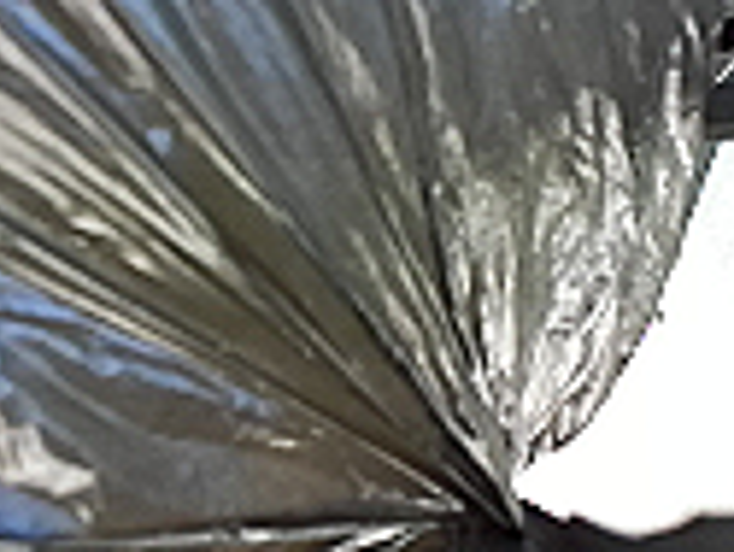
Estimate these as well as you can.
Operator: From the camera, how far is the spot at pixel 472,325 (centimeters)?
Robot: about 13.2 centimeters
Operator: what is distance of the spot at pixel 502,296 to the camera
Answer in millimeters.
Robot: about 134 millimeters
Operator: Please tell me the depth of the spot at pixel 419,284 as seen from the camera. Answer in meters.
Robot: about 0.127 meters
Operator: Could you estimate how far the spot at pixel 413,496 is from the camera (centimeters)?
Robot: about 12.8 centimeters
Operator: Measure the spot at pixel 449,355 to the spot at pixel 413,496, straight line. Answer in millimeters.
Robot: about 35 millimeters
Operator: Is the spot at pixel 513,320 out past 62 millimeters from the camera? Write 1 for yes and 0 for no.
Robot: 1
